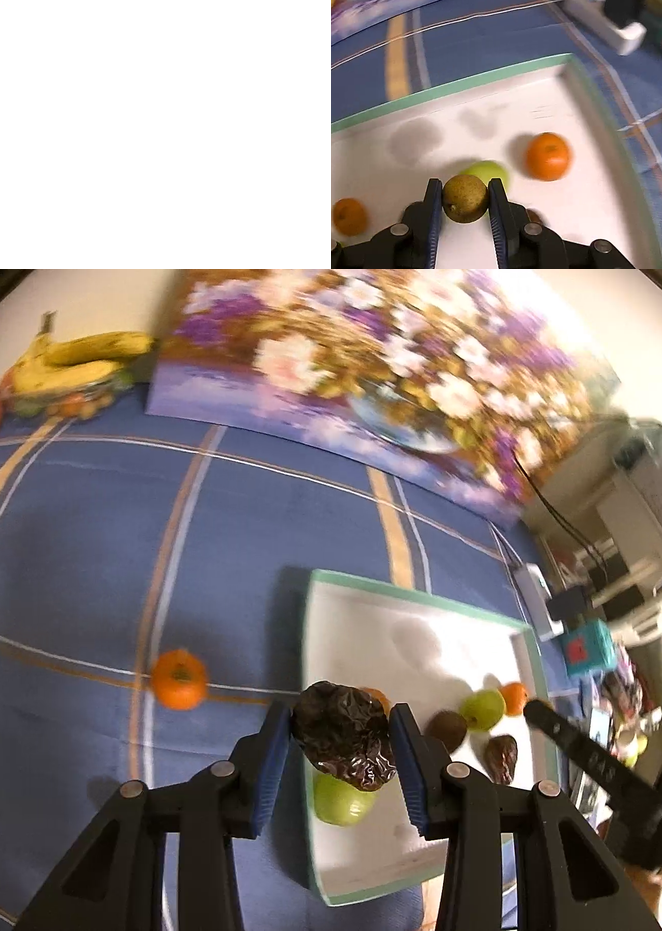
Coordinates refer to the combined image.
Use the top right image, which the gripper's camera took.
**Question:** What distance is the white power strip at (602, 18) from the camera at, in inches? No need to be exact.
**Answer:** 10

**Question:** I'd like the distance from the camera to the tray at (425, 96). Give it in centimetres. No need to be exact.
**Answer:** 22

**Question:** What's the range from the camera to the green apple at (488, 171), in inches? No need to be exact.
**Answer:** 7

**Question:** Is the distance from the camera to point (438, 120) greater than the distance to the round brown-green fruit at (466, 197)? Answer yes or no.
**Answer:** Yes.

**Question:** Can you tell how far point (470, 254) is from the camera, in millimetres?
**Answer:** 170

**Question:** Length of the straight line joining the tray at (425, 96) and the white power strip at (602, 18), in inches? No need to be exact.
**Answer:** 9

